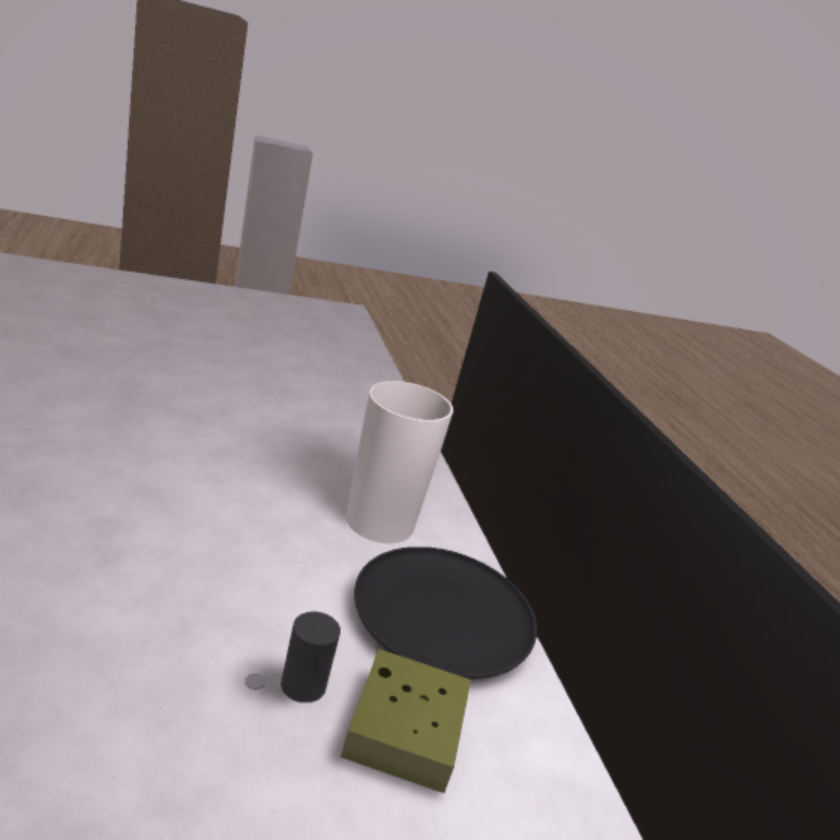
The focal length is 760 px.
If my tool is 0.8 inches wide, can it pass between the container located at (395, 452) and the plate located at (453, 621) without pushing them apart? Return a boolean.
True
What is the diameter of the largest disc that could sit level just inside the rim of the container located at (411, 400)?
4.2 inches
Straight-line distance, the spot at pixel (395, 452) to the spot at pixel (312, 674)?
12.3 inches
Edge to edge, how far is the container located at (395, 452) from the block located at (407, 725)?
9.4 inches
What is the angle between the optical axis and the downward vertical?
65 degrees
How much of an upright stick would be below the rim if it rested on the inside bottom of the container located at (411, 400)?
7.5 inches
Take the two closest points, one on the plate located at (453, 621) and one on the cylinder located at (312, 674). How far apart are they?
2.8 inches
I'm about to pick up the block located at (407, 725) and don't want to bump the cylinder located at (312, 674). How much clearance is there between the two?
1.5 inches
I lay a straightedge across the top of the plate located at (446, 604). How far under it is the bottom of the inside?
0.7 inches
